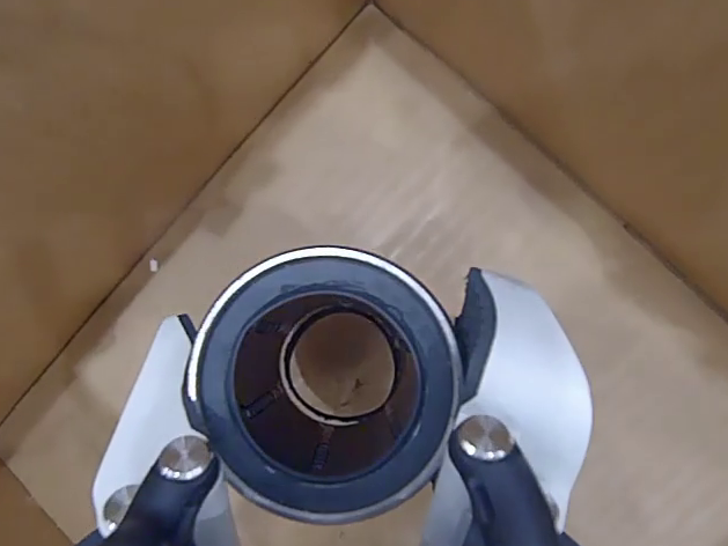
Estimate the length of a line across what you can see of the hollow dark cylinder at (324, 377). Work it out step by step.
True span ≈ 4.9 cm
Edges: (281, 515), (364, 252)
Apparent span = sqrt((364 - 281)^2 + (515 - 252)^2) = 276 px
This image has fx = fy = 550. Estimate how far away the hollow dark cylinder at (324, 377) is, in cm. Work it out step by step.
Depth = focal length * true span / apparent span = 550 * 4.9 / 276 = 9.8 cm
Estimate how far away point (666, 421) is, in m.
0.17
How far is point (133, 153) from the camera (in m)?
0.15
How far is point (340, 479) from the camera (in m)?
0.10
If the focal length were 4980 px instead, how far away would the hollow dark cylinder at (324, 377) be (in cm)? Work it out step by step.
Depth = focal length * true span / apparent span = 4980 * 4.9 / 276 = 88.4 cm
